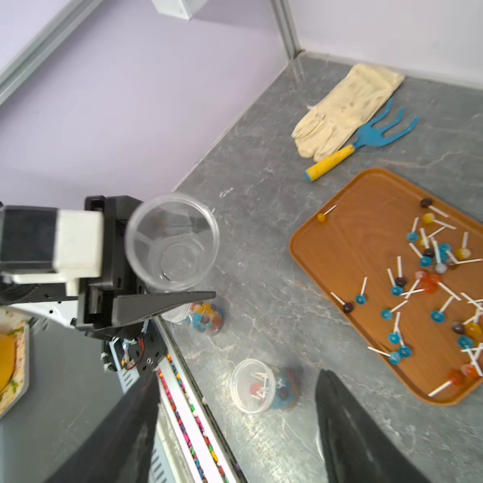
Query: If a pan meant to centre the brown tray at <347, 234> went the wrong way, which edge of the view would the brown tray at <347, 234> drift toward, left or right?
Result: right
Query: Left or right: which direction should I push the scattered candies to close its gap with the photo's centre line?
Result: left
Query: Imagine wiping the image blank with a sideways stroke beginning at the right border. Does the scattered candies vanish ahead of the centre point?
Result: yes
